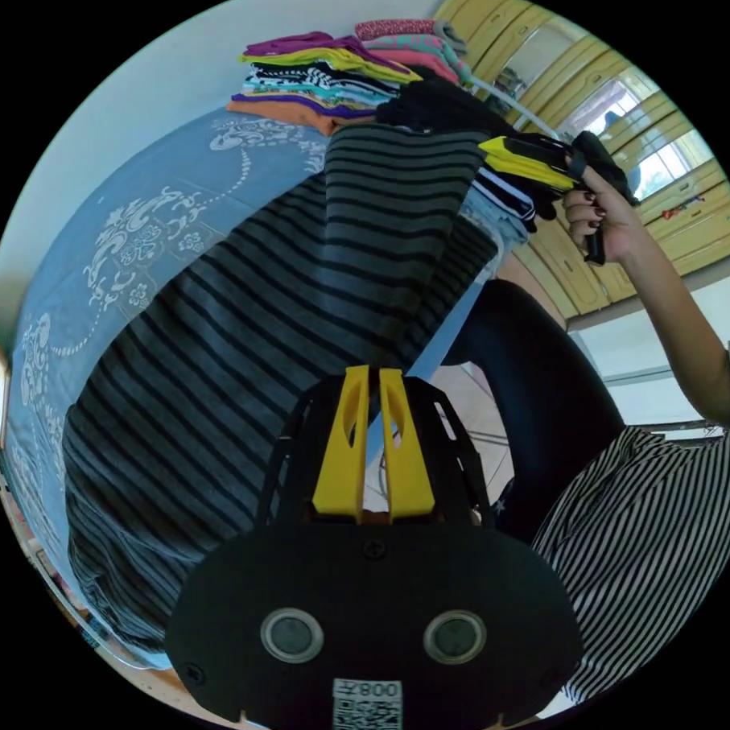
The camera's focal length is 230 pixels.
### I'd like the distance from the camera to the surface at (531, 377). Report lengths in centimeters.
35.2 centimeters

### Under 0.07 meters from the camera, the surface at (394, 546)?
Yes

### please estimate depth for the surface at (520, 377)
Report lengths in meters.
0.369 meters

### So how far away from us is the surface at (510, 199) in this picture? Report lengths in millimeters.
404 millimeters

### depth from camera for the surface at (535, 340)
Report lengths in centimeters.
36.2 centimeters

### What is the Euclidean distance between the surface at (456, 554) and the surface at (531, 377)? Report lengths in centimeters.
42.4 centimeters

